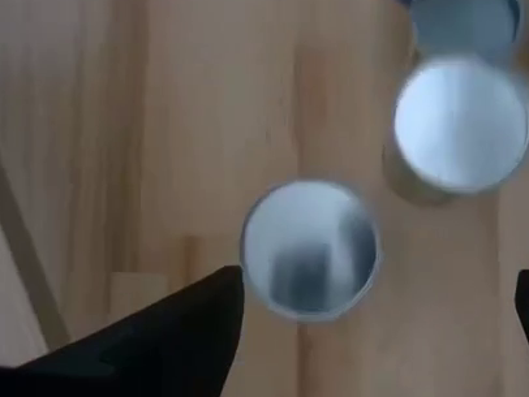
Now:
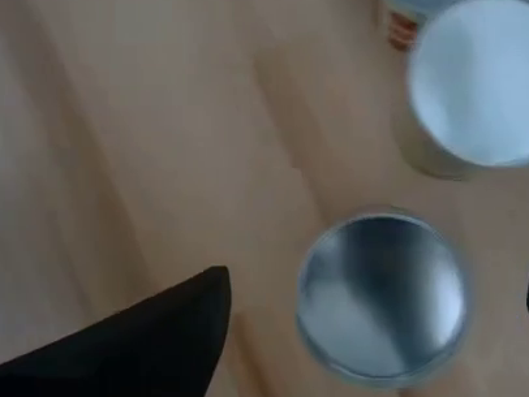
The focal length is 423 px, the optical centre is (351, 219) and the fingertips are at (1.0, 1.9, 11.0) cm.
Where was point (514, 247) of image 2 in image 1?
[440, 273]
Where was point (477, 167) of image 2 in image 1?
[432, 188]
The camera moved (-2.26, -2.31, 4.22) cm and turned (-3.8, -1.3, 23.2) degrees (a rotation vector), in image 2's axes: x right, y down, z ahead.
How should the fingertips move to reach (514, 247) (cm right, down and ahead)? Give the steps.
Same point in image 1: (440, 273)
Lens distortion: small
Corrected for the turn = (440, 273) rotated by (3.8, 1.3, -23.2) degrees = (458, 204)
Disparity in x = 458 - 514 = -56 px
Pixels from centre = 458 - 351 = 107 px
Depth = (focal length * move right - pixels from centre * move ahead) / disparity = (423 * (-2.26) - 107 * 4.22) / (-56) = (-955.98 - 451.54) / (-56) = -1407.52 / (-56) = 25.1 cm
Right of the camera = (x - centre x) * depth / focal length = (514 - 351) * 25.1 / 423 = 9.7 cm
Down from the camera = (y - centre y) * depth / focal length = (247 - 219) * 25.1 / 423 = 1.7 cm
Offset = (right, down, depth) - fingertips = (9.7, 1.7, 25.1) - (1.0, 1.9, 11.0) = (8.7, -0.2, 14.1) cm
Is that point where the fingertips would close? no
